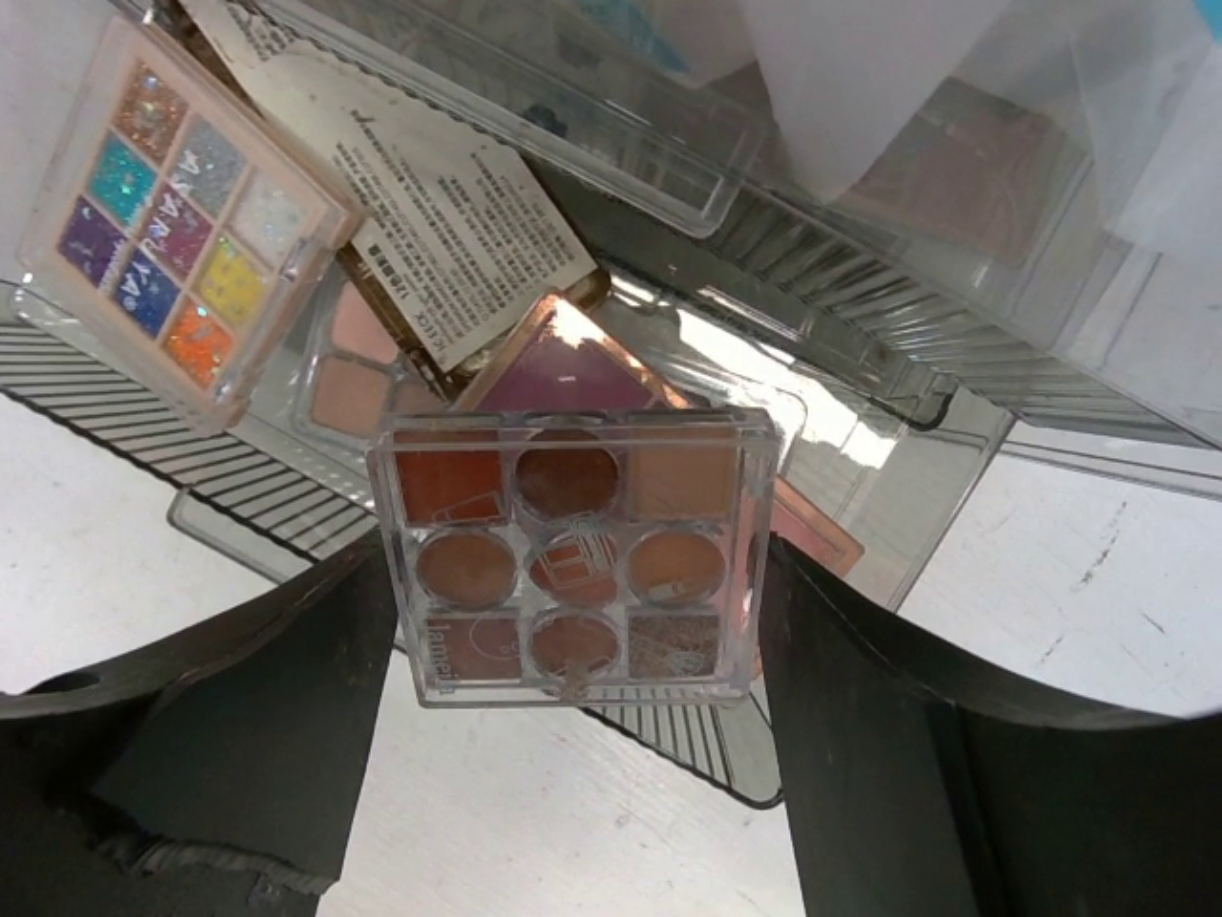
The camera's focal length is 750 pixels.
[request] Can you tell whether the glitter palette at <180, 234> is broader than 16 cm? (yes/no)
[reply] No
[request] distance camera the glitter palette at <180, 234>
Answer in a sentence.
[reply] Along the camera's viewing axis, the glitter palette at <180, 234> is 18.2 cm out.
